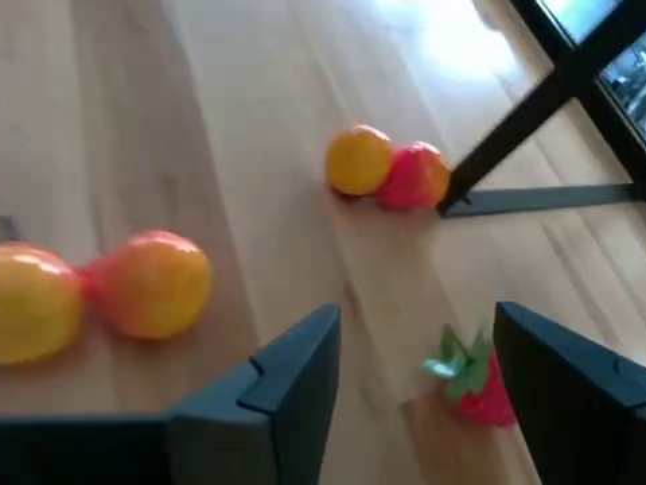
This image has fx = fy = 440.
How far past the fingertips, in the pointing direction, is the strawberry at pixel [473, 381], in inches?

1.3in or so.

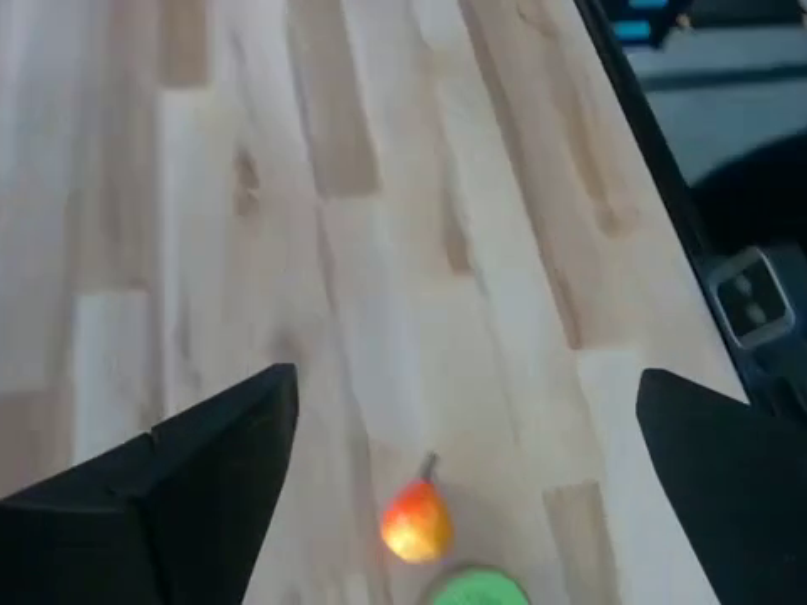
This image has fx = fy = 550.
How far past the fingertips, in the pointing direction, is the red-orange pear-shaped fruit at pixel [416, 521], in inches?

3.9in or so.

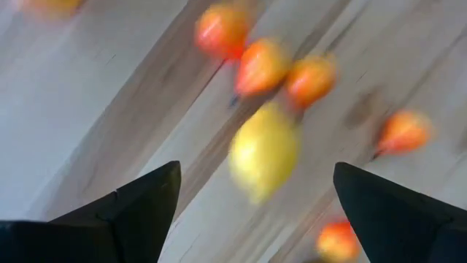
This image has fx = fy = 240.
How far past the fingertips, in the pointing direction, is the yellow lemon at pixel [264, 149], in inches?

1.4in or so.

